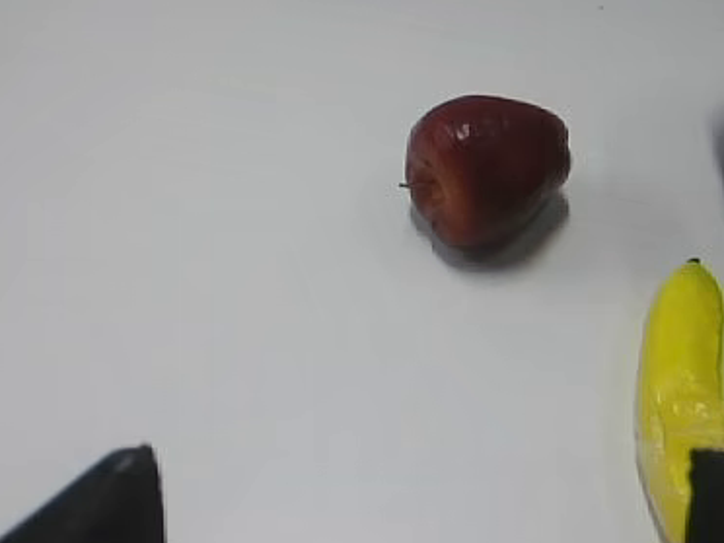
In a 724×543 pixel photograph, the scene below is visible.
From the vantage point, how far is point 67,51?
641 millimetres

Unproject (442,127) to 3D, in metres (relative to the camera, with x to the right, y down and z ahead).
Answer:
(0.040, -0.071, 0.466)

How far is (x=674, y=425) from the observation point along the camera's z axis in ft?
1.24

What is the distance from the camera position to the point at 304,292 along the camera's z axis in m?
0.48

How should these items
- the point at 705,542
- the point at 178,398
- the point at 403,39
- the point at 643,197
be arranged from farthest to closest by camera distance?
the point at 403,39
the point at 643,197
the point at 178,398
the point at 705,542

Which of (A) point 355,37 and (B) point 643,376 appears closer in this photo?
(B) point 643,376

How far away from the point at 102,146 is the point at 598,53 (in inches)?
12.49

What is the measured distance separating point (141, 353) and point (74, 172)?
14.6 cm

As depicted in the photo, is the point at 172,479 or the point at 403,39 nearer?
the point at 172,479

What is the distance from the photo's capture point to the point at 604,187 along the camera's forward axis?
0.53 meters

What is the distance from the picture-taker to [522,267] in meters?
0.49

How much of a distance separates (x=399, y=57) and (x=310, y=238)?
173 millimetres

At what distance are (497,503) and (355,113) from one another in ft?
0.90

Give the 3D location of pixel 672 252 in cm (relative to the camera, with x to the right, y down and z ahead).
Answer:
(16.1, -1.0, 49.0)

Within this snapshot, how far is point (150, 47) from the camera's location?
0.64 meters

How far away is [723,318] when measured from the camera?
43.1 cm

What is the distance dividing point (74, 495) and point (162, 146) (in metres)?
0.48

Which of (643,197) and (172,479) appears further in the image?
(643,197)

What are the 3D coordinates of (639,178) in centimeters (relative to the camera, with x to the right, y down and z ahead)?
(15.6, -5.3, 53.1)

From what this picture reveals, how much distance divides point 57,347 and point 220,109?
0.19 metres

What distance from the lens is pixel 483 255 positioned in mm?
496

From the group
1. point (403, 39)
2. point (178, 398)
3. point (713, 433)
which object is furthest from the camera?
point (403, 39)

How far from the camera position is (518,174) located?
465mm
